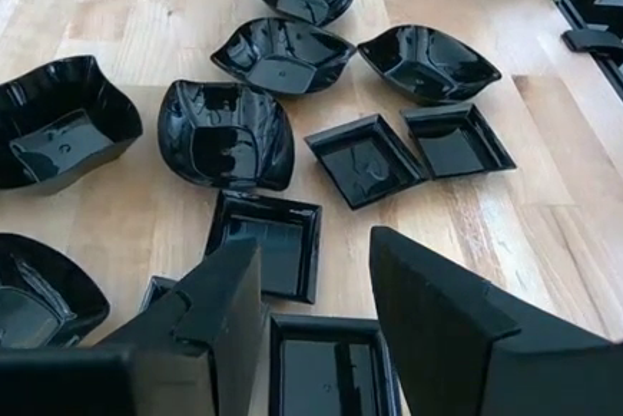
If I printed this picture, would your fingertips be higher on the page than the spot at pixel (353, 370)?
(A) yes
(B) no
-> A
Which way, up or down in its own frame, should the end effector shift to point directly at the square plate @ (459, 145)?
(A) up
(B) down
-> B
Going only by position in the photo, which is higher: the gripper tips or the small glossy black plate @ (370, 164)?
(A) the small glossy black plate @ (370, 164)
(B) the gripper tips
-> A
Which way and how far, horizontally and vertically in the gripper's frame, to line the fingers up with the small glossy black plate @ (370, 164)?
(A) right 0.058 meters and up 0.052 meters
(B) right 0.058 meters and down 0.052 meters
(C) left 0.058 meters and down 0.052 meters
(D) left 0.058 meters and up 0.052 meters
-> B
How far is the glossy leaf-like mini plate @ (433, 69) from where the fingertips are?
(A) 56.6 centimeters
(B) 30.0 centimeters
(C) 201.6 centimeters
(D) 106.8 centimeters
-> B
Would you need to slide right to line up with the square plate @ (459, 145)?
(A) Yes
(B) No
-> A
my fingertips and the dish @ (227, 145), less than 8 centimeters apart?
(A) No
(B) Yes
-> A
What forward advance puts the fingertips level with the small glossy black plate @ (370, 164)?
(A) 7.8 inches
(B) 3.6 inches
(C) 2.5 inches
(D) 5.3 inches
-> A
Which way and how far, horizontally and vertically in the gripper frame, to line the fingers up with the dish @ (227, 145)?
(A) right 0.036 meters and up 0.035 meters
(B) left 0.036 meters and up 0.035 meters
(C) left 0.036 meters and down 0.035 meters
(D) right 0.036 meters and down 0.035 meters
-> C
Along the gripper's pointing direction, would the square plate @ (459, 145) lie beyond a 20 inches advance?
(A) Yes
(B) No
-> B
